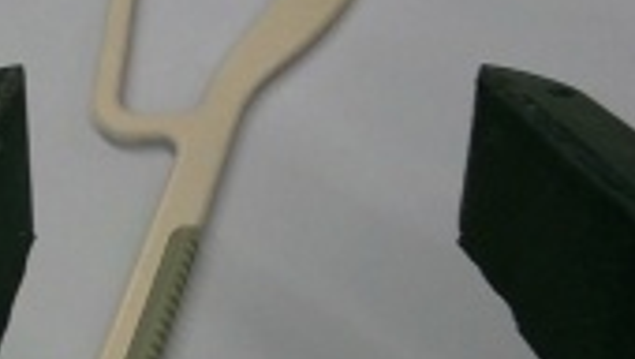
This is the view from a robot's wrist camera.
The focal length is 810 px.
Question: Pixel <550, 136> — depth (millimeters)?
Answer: Pixel <550, 136> sits about 90 mm away.

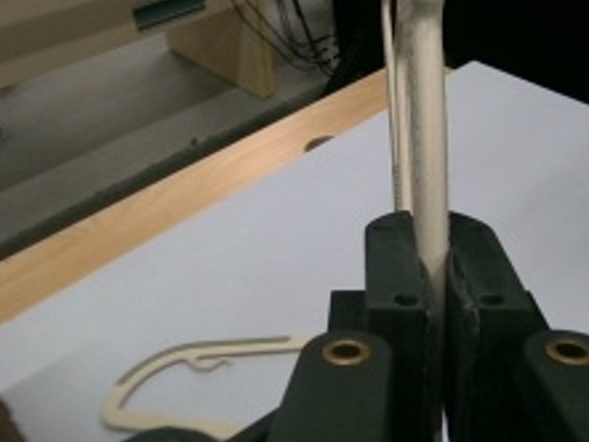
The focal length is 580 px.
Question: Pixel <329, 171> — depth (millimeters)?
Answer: Pixel <329, 171> sits about 576 mm away.

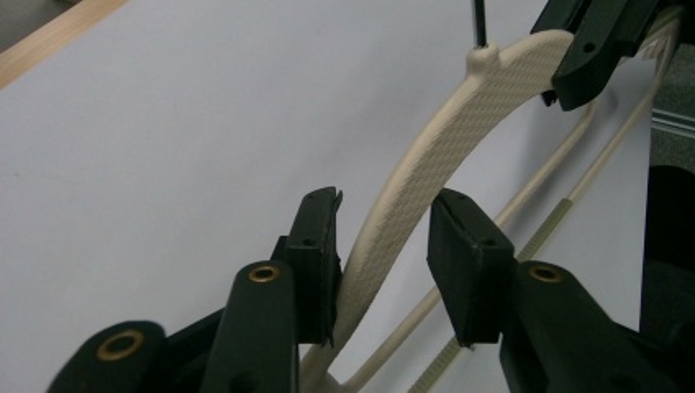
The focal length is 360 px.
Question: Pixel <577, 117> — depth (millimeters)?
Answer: Pixel <577, 117> sits about 254 mm away.

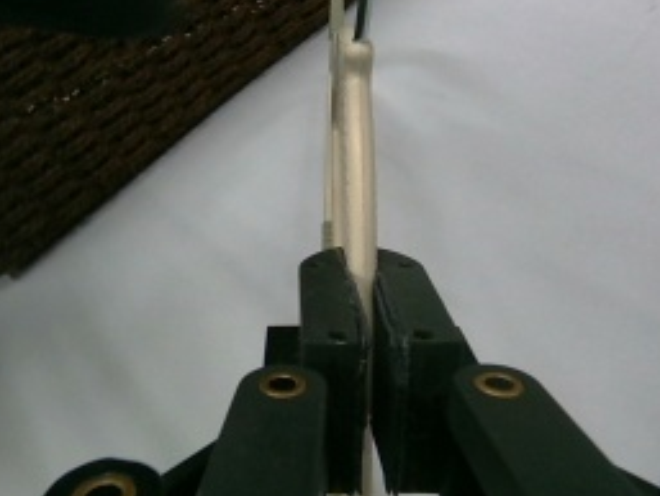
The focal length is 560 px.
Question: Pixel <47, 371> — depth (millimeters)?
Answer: Pixel <47, 371> sits about 269 mm away.

